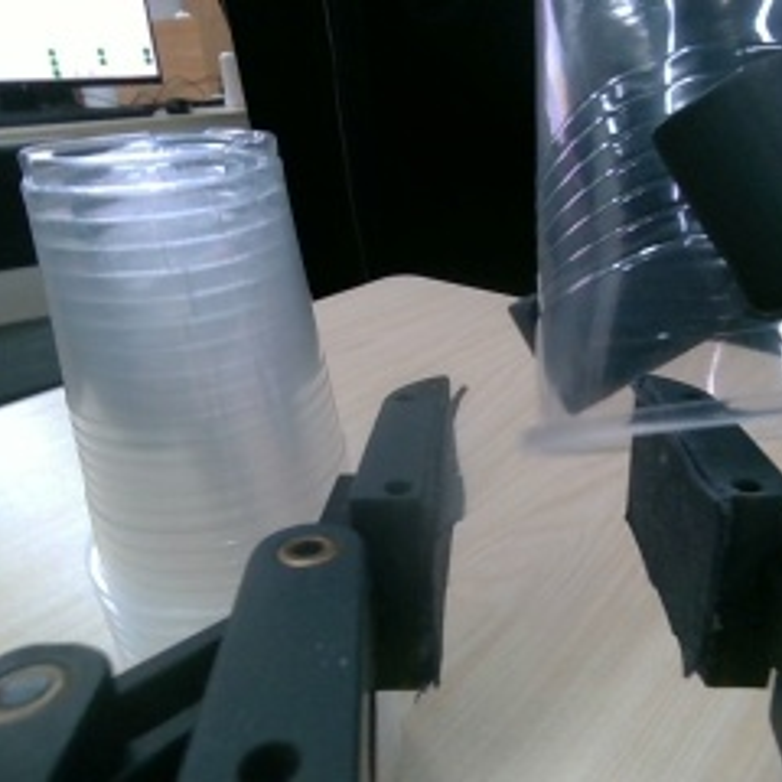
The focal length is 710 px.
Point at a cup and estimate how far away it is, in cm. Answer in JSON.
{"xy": [161, 219], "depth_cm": 13.4}
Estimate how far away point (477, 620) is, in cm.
27.6
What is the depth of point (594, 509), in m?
0.339
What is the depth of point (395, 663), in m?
0.083
